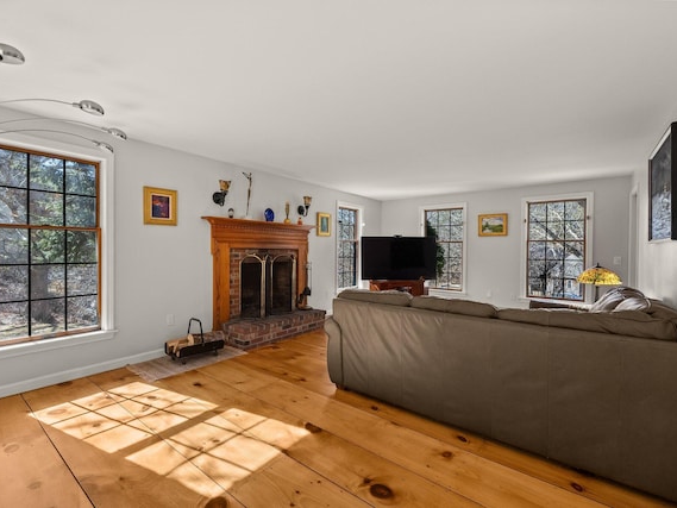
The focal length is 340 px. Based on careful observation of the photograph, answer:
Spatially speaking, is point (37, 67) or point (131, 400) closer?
point (37, 67)

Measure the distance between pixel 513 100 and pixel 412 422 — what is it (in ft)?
8.31

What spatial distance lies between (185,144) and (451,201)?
16.6ft

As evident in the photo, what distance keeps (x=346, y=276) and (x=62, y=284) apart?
185 inches

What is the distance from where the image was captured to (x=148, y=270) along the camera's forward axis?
3.76 meters

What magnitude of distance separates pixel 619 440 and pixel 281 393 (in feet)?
7.40

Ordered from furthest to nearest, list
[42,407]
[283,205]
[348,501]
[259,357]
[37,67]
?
1. [283,205]
2. [259,357]
3. [42,407]
4. [37,67]
5. [348,501]

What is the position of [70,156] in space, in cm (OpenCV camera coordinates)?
(-256, -93, 321)

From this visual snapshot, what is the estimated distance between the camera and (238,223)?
4.61 meters

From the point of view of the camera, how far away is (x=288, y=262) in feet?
17.9

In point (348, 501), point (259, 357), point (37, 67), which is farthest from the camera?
point (259, 357)

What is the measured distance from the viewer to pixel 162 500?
5.50 feet

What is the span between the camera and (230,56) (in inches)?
81.0

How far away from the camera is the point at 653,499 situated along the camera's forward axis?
1770 mm

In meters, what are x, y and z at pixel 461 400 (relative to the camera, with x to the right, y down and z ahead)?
(0.82, 0.98, 2.32)

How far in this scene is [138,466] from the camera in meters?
1.93

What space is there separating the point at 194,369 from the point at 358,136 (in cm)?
292

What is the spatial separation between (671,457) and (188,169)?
4660 millimetres

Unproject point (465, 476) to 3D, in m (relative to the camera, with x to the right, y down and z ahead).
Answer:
(0.69, 1.21, 1.89)

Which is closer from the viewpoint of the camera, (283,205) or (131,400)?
(131,400)

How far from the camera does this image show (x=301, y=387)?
3.07 m

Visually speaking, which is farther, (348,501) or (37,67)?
(37,67)

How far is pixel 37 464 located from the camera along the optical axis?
6.36 ft
